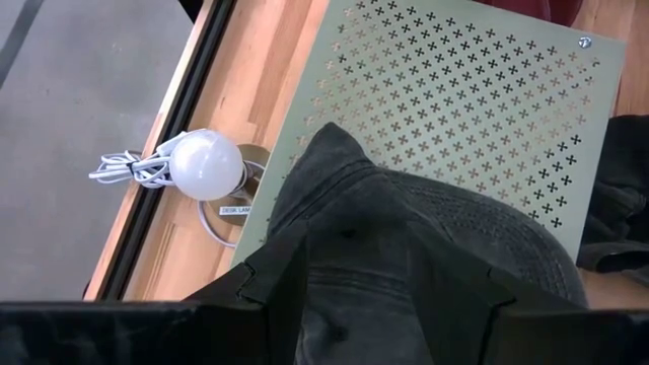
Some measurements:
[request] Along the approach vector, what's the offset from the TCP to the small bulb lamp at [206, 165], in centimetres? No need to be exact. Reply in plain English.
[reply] Measured along the approach axis, the fingertips are short of the small bulb lamp at [206, 165] by 15 centimetres.
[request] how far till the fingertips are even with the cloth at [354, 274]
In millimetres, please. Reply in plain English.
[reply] Depth-wise, along the approach, the cloth at [354, 274] lies in front of the fingers by 57 millimetres.
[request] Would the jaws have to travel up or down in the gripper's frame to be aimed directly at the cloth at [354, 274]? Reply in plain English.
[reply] For pointing at the cloth at [354, 274], the required vertical shift in the gripper's frame is down.
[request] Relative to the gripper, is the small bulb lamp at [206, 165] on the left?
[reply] Yep
